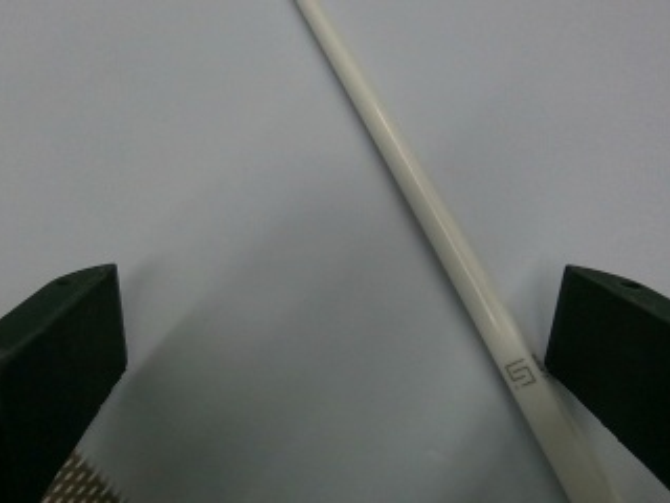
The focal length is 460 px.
Prompt: Looking at this photo, what's the depth of the spot at (576, 80)?
[A] 13.9 centimeters
[B] 7.3 centimeters
Response: [A] 13.9 centimeters

Prompt: For the log: distance between the single chopstick at pixel (438, 225) and the spot at (606, 137)?
[A] 10.6 centimeters
[B] 5.6 centimeters
[C] 20.3 centimeters
[D] 2.9 centimeters
Response: [B] 5.6 centimeters

Prompt: Compute the depth of the single chopstick at pixel (438, 225) in camera coordinates.
[A] 6.2 centimeters
[B] 11.7 centimeters
Response: [B] 11.7 centimeters

Prompt: From the camera's point of view, is the spot at (193, 195) or the spot at (164, 424) farther away?
[A] the spot at (193, 195)
[B] the spot at (164, 424)
Response: [A] the spot at (193, 195)

